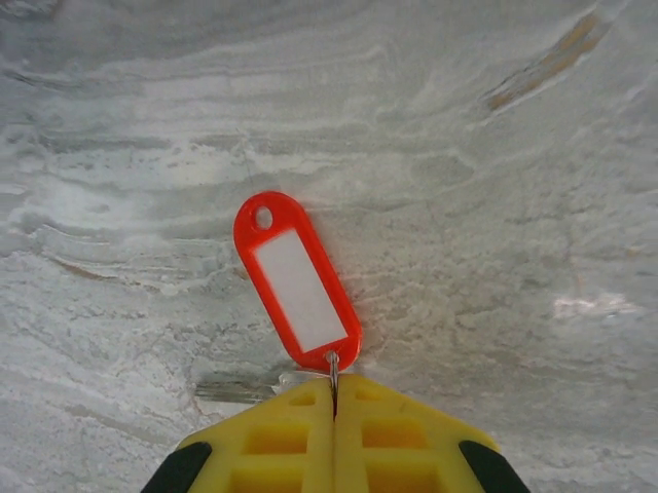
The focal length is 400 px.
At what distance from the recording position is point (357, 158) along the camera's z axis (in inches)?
3.66

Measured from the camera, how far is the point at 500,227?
89mm

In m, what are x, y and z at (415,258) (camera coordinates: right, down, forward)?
(0.020, 0.003, 0.096)

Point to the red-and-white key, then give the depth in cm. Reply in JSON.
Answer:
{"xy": [298, 283], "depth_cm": 10.1}

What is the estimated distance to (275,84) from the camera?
0.307ft

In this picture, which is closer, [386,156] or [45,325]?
[386,156]

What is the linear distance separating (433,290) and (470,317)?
11 mm

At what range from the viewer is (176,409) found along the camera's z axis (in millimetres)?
131

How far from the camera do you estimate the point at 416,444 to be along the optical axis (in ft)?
0.23

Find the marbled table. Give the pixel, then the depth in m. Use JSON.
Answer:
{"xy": [494, 185], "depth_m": 0.087}

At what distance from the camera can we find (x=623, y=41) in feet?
0.24

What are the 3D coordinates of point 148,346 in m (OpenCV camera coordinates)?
(-0.058, 0.032, 0.127)

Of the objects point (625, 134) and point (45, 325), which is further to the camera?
point (45, 325)

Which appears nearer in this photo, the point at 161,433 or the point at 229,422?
the point at 229,422

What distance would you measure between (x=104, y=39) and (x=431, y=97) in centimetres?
8.4

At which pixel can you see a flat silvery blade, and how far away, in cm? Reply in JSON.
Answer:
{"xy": [234, 388], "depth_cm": 12.2}

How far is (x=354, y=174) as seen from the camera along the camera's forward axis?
0.09 m

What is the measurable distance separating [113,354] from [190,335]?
0.108 feet

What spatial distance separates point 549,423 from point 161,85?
0.13 m

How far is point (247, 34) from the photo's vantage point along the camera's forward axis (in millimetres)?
92
